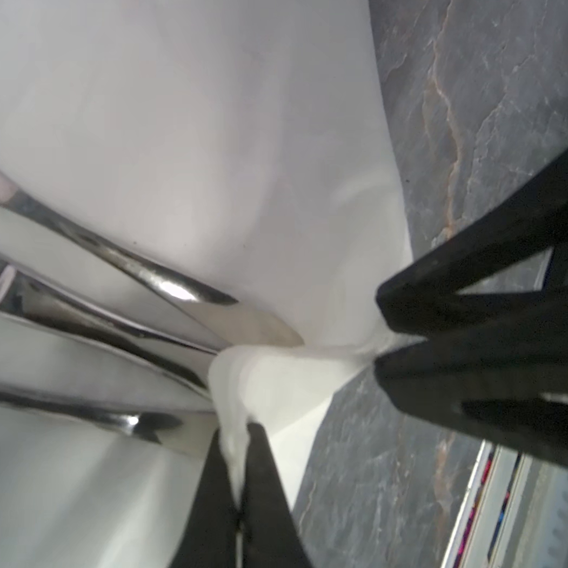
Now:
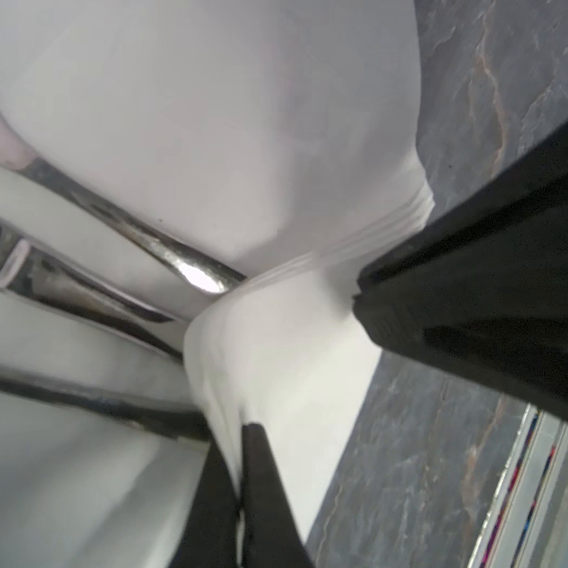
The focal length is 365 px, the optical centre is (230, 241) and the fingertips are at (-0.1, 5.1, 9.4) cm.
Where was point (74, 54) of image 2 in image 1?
[53, 100]
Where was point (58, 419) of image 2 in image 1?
[42, 425]
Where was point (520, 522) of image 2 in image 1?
[494, 514]
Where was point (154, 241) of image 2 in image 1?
[131, 262]
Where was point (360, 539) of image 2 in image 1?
[335, 533]
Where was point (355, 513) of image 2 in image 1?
[329, 508]
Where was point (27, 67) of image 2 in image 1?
[11, 114]
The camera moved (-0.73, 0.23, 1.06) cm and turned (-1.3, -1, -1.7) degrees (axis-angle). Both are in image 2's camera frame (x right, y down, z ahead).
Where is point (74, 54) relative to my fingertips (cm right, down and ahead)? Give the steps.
Match in image 1: (53, 100)
Lens distortion: small
Without the rotation = (53, 100) rotated by (1.3, 1, 1.7) degrees = (64, 86)
Shift in y = 86 - 54 = 32 px
Pixels from centre = 86 - 241 = -155 px
Depth = (focal length * move down - pixels from centre * move ahead) / shift = (365 * 0.23 - (-155) * 1.06) / 32 = (83.95 - (-164.3)) / 32 = 248.25 / 32 = 7.8 cm
Right of the camera: about -3.3 cm
Down from the camera: about -3.7 cm
From the fingertips = (right, down, depth) - fingertips = (-3.3, -3.7, 7.8) - (-0.1, 5.1, 9.4) = (-3.2, -8.8, -1.6) cm
Between the fingers? no
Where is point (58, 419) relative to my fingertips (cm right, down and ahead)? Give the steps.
Match in image 1: (42, 425)
Lens distortion: small, but non-square pixels can throw off triangulation
Estimated depth: about 8.4 cm
Right of the camera: about -4.0 cm
Down from the camera: about 3.9 cm
From the fingertips = (right, down, depth) - fingertips = (-4.0, 3.9, 8.4) - (-0.1, 5.1, 9.4) = (-3.9, -1.2, -1.0) cm
Between the fingers? maybe
